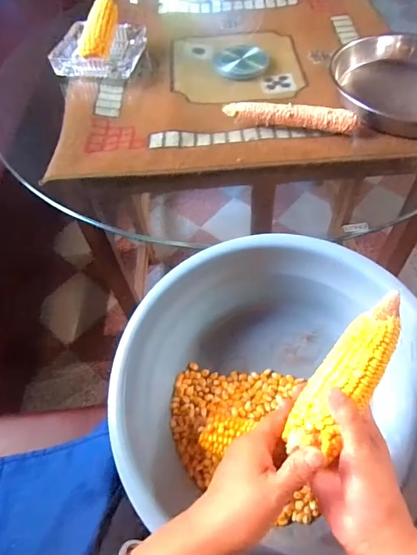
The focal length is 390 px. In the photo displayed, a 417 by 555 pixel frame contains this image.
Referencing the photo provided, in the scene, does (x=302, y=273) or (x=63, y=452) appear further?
(x=63, y=452)

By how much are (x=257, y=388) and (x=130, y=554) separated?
24.0cm

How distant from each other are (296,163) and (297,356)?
0.963 ft

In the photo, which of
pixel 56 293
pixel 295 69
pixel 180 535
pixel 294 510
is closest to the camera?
pixel 180 535

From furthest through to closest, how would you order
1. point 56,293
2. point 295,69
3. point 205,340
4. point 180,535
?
point 56,293 → point 295,69 → point 205,340 → point 180,535

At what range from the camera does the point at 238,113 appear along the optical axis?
614 mm

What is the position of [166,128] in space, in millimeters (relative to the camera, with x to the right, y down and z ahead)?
(-71, -254, 652)

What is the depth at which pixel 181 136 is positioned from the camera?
24.66 inches

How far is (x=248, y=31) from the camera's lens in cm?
84.0

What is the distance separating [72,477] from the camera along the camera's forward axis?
1.803ft

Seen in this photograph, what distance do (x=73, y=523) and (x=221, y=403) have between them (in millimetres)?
244

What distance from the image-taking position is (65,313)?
1132 millimetres

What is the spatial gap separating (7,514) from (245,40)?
944 mm

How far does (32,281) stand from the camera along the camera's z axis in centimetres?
103.4

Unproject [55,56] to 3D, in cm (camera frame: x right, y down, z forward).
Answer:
(-27.8, -40.4, 70.7)

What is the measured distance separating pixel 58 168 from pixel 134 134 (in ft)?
0.442

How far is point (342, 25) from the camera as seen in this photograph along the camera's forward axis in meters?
0.803

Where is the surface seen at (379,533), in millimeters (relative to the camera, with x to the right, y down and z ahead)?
(125, 186, 282)

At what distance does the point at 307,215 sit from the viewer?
4.224 feet

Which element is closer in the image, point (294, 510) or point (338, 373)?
point (338, 373)

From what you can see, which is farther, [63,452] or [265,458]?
[63,452]

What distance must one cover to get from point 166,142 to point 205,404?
0.405m

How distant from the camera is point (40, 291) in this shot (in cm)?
105.9
